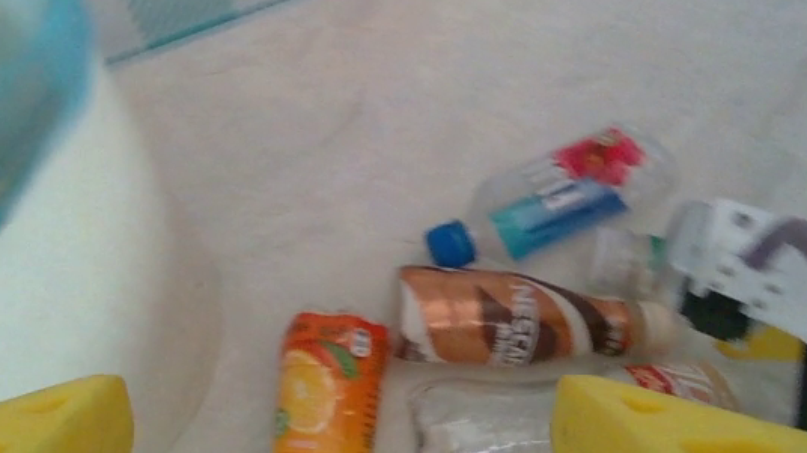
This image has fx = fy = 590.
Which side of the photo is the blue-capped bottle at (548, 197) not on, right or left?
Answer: Left.
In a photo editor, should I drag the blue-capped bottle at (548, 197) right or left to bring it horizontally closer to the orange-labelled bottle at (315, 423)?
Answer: Left.
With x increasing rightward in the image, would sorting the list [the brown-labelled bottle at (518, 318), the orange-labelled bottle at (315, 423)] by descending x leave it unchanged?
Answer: Yes.
